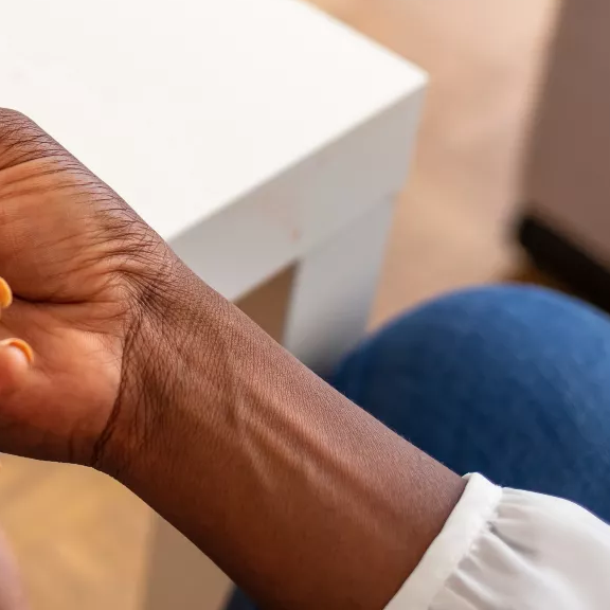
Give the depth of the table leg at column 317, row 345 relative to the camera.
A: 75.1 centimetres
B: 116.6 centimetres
A
